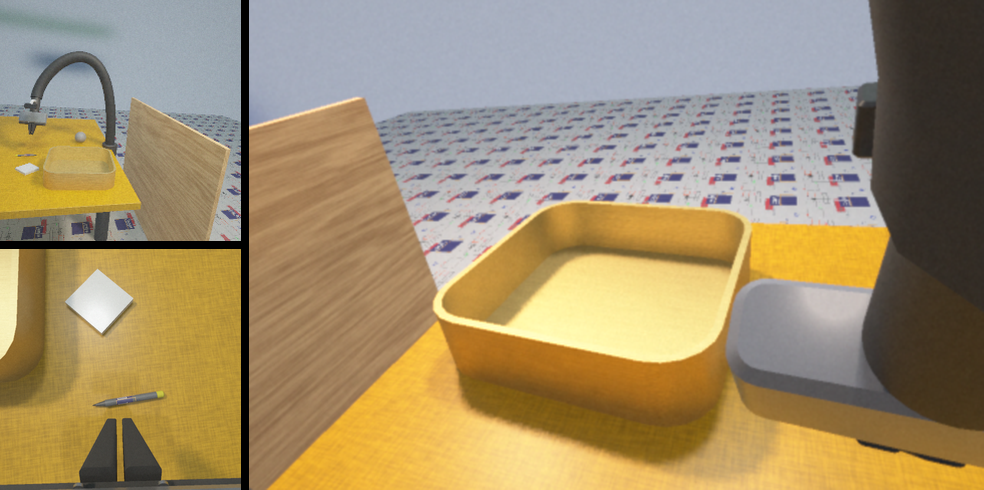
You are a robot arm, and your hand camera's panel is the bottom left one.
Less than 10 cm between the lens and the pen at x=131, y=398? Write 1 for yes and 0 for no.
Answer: 0
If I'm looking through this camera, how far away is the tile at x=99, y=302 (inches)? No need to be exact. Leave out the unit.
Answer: 10
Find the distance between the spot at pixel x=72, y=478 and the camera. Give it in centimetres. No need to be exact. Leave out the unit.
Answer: 22
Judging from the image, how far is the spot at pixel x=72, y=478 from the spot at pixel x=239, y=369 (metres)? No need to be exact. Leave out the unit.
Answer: 0.27
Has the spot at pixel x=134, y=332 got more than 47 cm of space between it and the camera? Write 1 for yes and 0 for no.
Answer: 0
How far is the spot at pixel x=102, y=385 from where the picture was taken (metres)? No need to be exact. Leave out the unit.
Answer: 0.24
